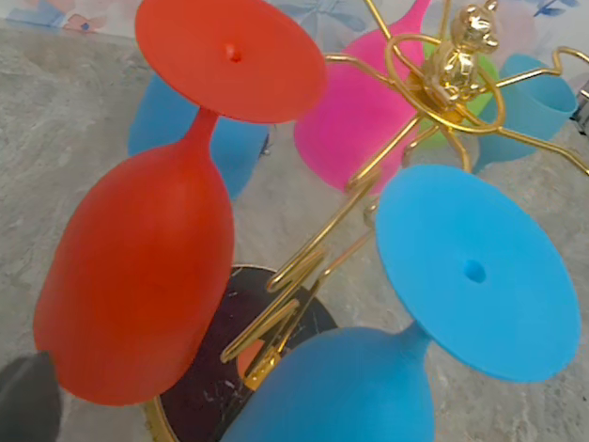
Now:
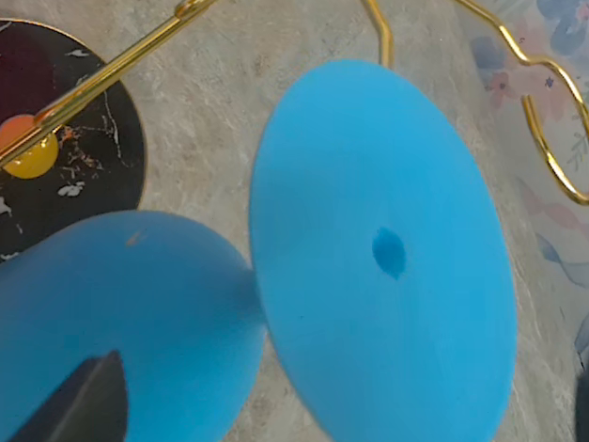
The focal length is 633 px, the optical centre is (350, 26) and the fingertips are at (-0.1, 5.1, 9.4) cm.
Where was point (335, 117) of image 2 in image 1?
[430, 195]
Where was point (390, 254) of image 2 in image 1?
[477, 273]
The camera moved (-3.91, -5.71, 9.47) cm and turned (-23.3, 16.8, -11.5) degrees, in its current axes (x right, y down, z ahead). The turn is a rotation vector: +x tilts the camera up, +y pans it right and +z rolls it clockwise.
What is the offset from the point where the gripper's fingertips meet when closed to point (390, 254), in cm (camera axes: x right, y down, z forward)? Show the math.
Same point in image 1: (477, 273)
Lens distortion: small
Without the rotation = (477, 273) rotated by (23.3, -16.8, 11.5) degrees = (263, 4)
Parallax in y = 4 - 254 = -250 px
Pixels from centre = 4 - 26 = -22 px
Depth = (focal length · move down - pixels from centre · move ahead) / parallax = (633 · (-5.71) - (-22) · 9.47) / (-250) = (-3614.43 - (-208.34)) / (-250) = -3406.09 / (-250) = 13.6 cm
Right of the camera ≈ 0.9 cm
Down from the camera ≈ 4.6 cm
Offset = (right, down, depth) - fingertips = (0.9, 4.6, 13.6) - (-0.1, 5.1, 9.4) = (1.0, -0.5, 4.2) cm
Between the fingers? no
